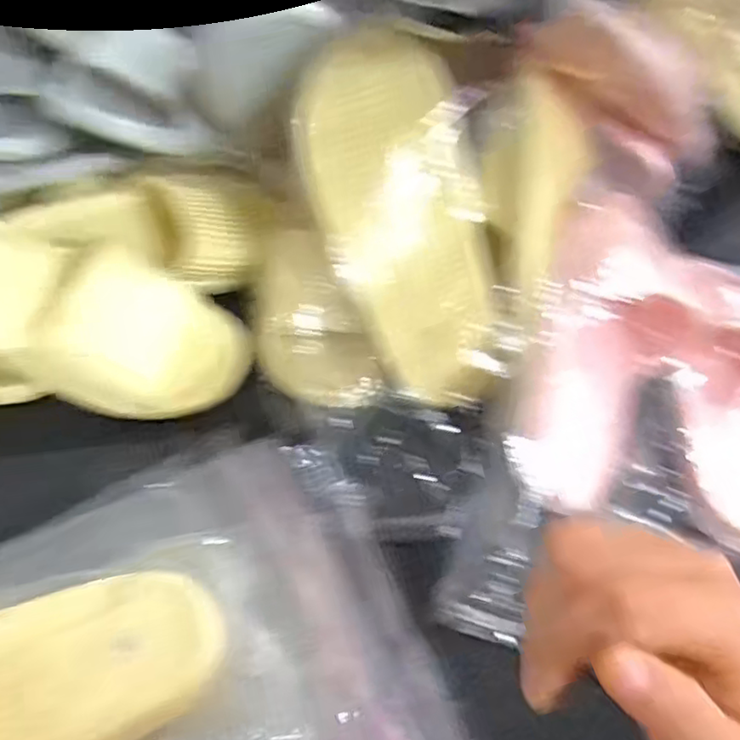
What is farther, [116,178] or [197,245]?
[116,178]

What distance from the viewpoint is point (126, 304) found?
1.452ft

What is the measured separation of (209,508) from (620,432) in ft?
0.905

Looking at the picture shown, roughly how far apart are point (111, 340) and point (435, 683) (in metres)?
0.293

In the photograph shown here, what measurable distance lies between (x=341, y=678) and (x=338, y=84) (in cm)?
37.2

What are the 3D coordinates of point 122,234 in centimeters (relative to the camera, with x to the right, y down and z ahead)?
(-19.5, -10.7, 51.5)

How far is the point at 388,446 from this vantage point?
436 mm

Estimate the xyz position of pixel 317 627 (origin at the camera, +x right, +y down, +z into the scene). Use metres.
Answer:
(-0.030, 0.150, 0.379)

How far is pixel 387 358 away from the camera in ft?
1.485

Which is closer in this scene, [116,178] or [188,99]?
[188,99]

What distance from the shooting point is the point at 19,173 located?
1.604 feet

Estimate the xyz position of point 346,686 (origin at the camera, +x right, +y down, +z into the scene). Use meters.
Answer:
(-0.013, 0.175, 0.360)

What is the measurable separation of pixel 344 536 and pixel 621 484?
18.8cm

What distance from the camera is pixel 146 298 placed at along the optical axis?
45.0 centimetres

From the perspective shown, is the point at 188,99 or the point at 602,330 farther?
the point at 188,99

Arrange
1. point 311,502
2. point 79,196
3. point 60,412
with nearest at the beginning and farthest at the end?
point 311,502 → point 60,412 → point 79,196

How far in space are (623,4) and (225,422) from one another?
1.285 feet

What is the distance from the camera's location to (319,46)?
17.09 inches

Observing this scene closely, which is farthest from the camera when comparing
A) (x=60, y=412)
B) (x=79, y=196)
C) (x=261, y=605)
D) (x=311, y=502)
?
(x=79, y=196)

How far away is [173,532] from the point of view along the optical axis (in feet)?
1.306

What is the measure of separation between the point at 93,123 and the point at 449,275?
0.942ft

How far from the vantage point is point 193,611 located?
372 mm

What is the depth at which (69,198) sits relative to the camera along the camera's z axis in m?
0.528
